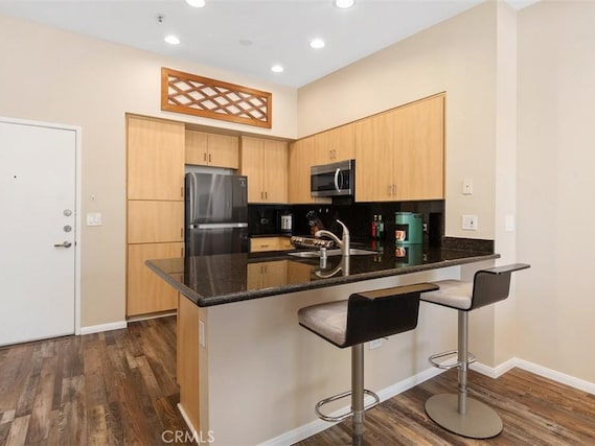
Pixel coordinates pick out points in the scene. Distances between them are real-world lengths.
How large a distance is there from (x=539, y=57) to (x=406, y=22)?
1.07m

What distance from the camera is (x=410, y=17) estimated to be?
2.80 m

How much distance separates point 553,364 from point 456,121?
200 centimetres

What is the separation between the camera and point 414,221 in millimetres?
3027

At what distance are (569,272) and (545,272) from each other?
149mm

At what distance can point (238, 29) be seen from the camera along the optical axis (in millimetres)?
3056

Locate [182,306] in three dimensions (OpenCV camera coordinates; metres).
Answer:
(-0.65, 0.48, 1.90)

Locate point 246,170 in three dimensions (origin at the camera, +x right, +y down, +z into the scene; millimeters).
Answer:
(-680, -695, 4431)

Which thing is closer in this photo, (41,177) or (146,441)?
(146,441)

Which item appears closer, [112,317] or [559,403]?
[559,403]

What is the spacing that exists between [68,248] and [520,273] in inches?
158

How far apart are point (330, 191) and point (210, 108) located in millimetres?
1720

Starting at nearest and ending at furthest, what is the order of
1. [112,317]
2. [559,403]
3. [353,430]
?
[353,430] < [559,403] < [112,317]

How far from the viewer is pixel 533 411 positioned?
2089 mm

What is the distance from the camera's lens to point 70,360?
8.80 feet

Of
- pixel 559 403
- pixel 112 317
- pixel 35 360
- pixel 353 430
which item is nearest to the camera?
pixel 353 430

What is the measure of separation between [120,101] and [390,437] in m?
3.69

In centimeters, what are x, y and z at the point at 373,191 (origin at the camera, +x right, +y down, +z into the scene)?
(79, -33, 346)

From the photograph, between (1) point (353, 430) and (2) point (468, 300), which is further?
(2) point (468, 300)

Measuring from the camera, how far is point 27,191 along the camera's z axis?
302cm

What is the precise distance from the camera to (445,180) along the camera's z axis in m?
2.82

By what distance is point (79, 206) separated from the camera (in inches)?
127

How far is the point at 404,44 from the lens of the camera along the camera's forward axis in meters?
3.14
